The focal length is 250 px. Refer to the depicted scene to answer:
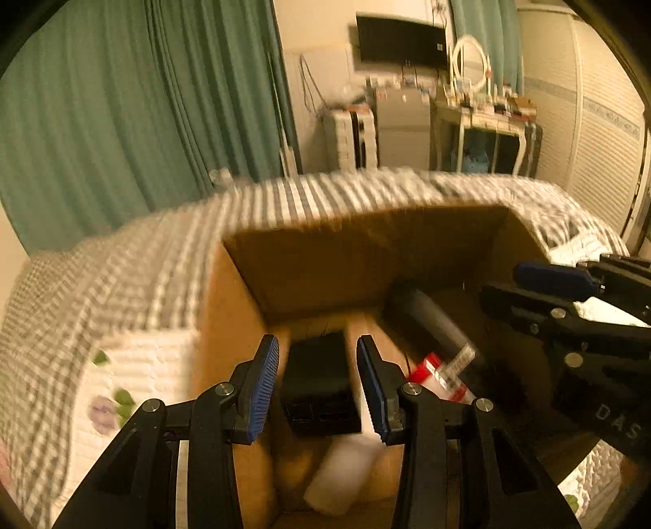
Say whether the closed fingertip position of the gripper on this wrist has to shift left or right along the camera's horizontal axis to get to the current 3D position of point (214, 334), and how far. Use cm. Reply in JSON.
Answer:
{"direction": "left", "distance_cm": 5.2}

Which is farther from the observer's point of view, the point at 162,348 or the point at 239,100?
the point at 239,100

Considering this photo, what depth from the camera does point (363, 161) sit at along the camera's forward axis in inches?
59.89

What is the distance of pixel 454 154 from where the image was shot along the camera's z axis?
1.550 meters

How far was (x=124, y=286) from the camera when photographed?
0.265m

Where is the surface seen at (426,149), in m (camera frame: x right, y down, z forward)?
(0.797, -0.935, 1.513)

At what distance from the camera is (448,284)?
0.222 m

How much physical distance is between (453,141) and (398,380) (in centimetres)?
208.7

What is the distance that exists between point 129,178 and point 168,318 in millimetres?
1297

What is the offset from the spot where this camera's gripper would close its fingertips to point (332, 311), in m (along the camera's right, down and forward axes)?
(0.015, -0.005, 0.097)

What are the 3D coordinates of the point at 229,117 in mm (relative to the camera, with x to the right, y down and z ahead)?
(-681, -1263, 1586)

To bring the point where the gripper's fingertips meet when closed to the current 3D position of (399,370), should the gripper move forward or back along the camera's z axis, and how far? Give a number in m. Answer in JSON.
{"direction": "back", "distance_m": 0.039}

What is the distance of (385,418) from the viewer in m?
0.069

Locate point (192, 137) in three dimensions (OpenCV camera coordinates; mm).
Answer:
(-998, -1141, 1615)

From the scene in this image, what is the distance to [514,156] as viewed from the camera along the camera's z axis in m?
1.461

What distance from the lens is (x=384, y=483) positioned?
0.407ft

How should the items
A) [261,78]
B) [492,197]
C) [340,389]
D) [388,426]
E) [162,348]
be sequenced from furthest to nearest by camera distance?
[261,78], [492,197], [162,348], [340,389], [388,426]

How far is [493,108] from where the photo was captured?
1.244 meters

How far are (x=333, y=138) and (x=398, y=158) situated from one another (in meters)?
0.480

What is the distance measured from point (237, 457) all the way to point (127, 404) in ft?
0.527

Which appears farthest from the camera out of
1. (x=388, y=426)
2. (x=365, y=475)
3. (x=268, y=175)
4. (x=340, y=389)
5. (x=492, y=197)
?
(x=268, y=175)

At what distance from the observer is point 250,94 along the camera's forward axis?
4.920 feet

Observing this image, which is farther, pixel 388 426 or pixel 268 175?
pixel 268 175

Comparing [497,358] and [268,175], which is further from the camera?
[268,175]

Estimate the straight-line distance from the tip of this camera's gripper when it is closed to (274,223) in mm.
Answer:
76

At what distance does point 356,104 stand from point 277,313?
5.275 feet

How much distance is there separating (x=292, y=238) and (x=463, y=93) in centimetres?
215.9
